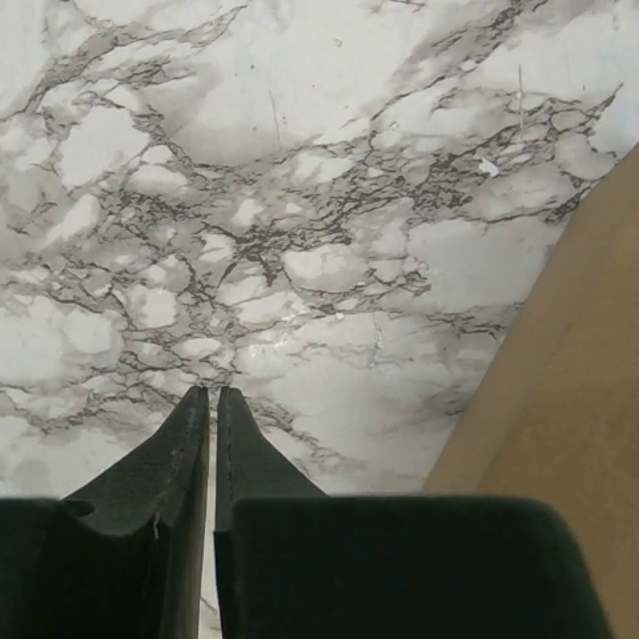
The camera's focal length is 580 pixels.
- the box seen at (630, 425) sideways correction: 9cm right
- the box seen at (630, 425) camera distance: 12cm
